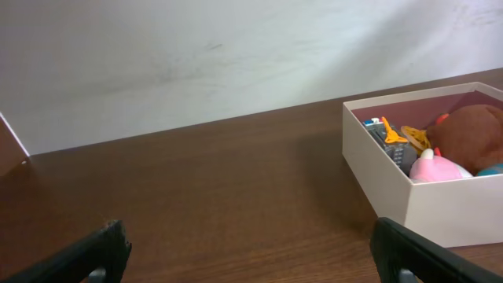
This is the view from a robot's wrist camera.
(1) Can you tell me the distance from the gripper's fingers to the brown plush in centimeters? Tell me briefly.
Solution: Something like 33.0 centimeters.
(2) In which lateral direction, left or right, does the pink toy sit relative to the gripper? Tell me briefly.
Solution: My answer: right.
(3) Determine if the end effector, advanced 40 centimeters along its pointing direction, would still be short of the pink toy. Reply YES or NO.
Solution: NO.
